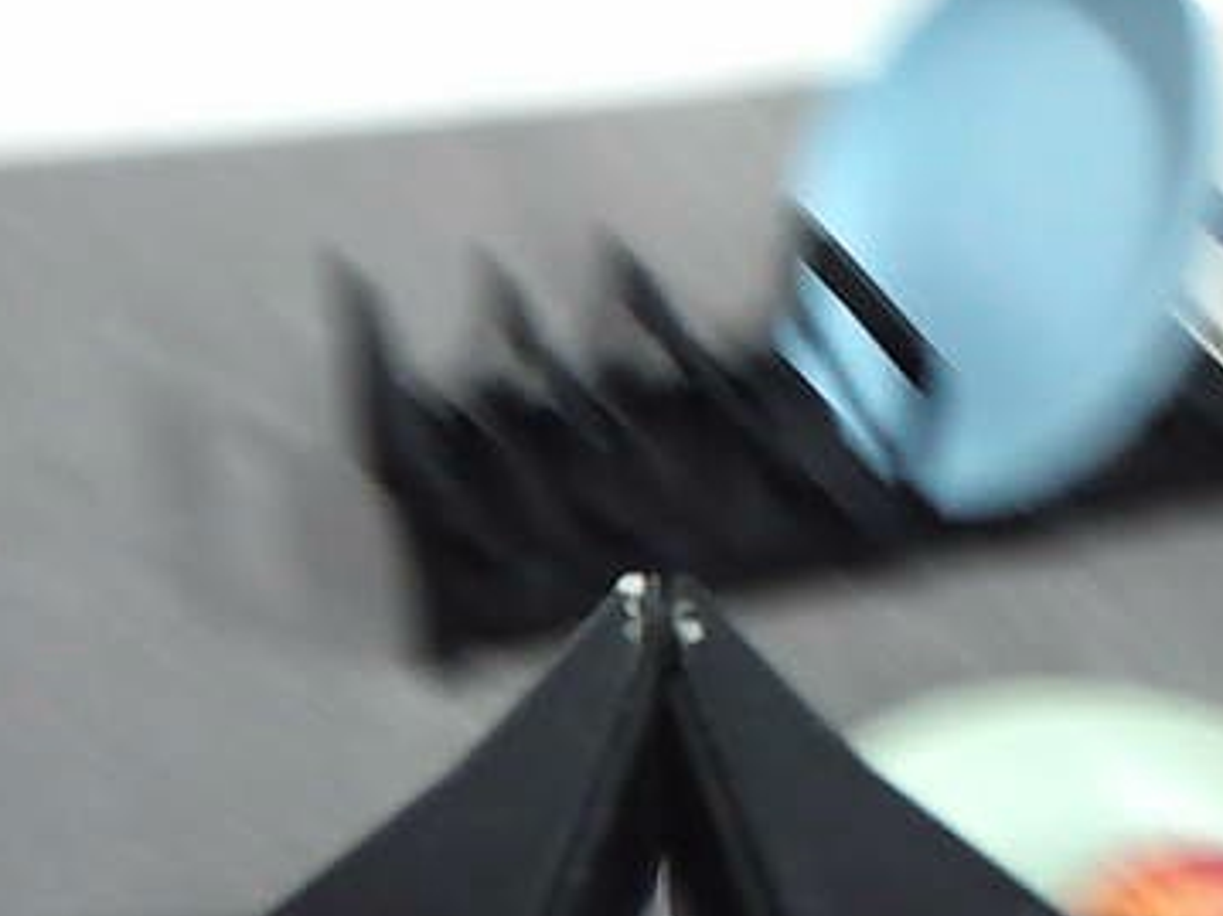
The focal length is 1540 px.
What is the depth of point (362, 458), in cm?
56.2
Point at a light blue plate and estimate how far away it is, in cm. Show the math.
Position in the image: (1016, 178)
Endpoints: (833, 408), (1212, 50)
Apparent size = √((1212 - 833)² + (408 - 50)²) = 521 px
Real size ≈ 18.1 cm
Distance = focal length · real size / apparent size = 1540 · 18.1 / 521 = 53.5 cm
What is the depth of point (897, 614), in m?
0.501
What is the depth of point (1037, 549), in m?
0.528
